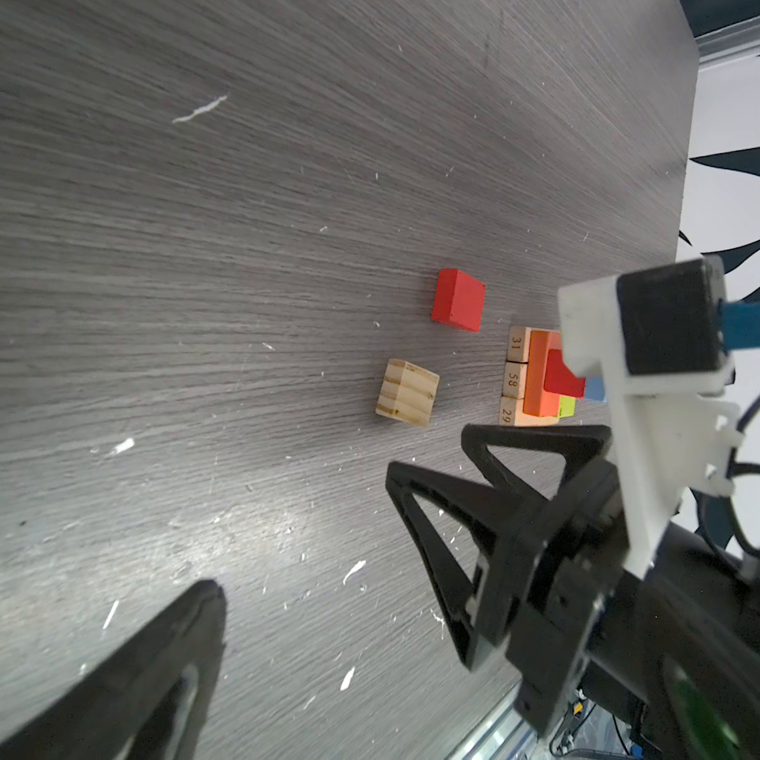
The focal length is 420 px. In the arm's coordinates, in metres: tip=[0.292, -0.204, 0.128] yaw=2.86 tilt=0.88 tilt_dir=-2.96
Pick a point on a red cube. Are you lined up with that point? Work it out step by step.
Red cube: at (555, 378)
Spot straight below the gripper: (212, 475)
Offset right in the picture ≈ 0.224 m
Offset up in the picture ≈ 0.016 m
Picture right, in the arm's axes = (cos(yaw), sin(yaw)) = (cos(2.86), sin(2.86)) = (-0.961, 0.278)
Picture up, in the arm's axes = (-sin(yaw), cos(yaw)) = (-0.278, -0.961)
Move = offset right * picture right + offset up * picture up = 0.224 * (-0.961, 0.278) + 0.016 * (-0.278, -0.961) = (-0.220, 0.047) m
New position = tip + move = (0.292, -0.204) + (-0.220, 0.047) = (0.072, -0.157) m
Length of the move = sqrt((-0.220)^2 + 0.047^2) = 0.225 m
Lined up (within 0.02 m)? 0.225 >= 0.02, so no
